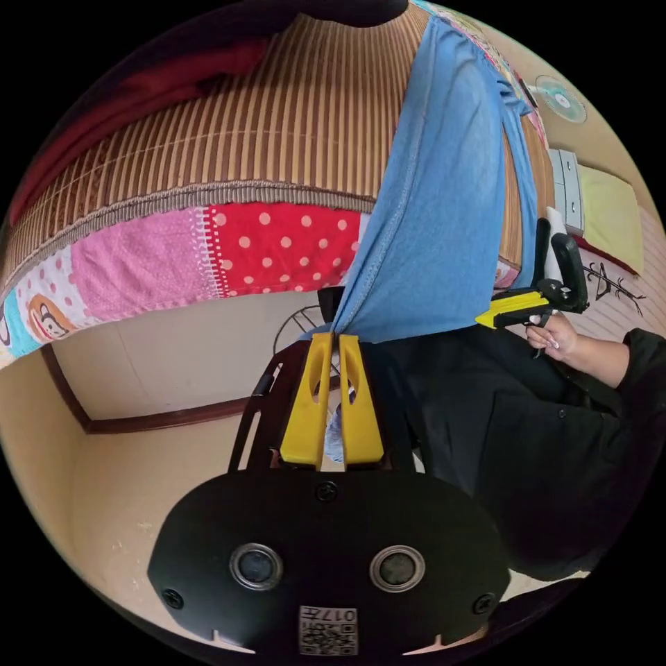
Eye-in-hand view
Tell me which of point x=254, y=326 and point x=254, y=216 sits nearer to the lens. Return JSON.
=> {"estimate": "point x=254, y=216"}
Camera distance of point x=280, y=187 (mm)? A rough figure will do. Return JSON.
=> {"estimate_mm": 131}
What is the true 3D distance from point x=280, y=187 to point x=212, y=445 (mm)? A rough figure will do. Return JSON.
=> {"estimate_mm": 1335}
Give the 3D distance separating point x=254, y=326 and point x=197, y=427. (Unit: mm) A rough figure will do. Return JSON.
=> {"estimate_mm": 797}
From where this photo was taken, how far away is point x=197, y=427 (mm)? A rough figure will do. Return JSON.
=> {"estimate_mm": 1004}
Range to point x=254, y=317 (mm)? A rough figure will do. Return JSON.
=> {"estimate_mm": 944}
point x=227, y=348 further than 2000 millimeters from cam
Return JSON.
=> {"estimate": false}
